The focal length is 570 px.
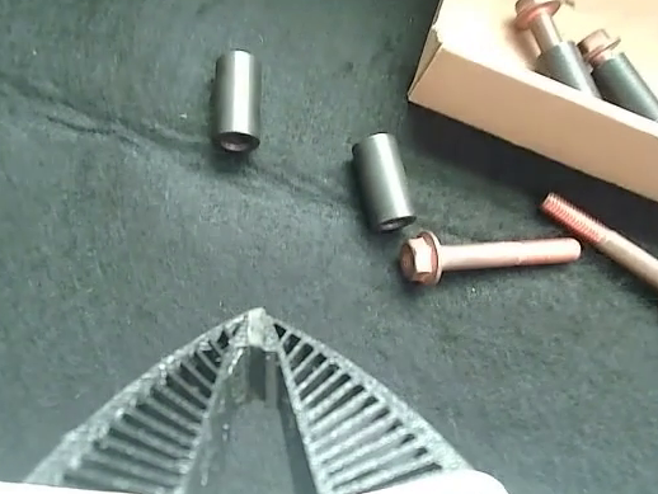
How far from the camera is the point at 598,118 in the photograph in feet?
0.659

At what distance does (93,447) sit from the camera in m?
0.085

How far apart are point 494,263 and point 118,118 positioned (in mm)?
145

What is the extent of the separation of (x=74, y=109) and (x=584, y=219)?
0.634 feet

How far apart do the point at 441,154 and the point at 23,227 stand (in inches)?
6.00

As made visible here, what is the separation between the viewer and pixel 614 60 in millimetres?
241

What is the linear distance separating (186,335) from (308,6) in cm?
14.1

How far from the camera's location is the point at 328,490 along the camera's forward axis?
0.082 m

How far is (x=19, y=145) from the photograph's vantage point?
0.643ft

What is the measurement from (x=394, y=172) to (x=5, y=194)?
0.432 ft

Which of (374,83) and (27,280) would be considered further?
(374,83)

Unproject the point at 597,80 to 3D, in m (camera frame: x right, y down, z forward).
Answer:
(0.114, -0.071, 0.246)

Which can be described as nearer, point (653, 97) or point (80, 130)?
point (80, 130)

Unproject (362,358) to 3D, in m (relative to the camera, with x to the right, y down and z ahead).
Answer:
(0.012, 0.038, 0.196)

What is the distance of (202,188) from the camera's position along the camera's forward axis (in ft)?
0.667

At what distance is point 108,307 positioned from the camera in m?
0.186

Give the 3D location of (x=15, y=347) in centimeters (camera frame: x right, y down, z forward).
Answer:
(-9.7, 3.1, 17.8)

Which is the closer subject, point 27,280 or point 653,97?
point 27,280

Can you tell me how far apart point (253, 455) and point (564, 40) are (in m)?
0.215

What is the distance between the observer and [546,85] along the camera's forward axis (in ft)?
0.645

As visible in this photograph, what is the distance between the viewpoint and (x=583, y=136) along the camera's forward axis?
0.697 feet
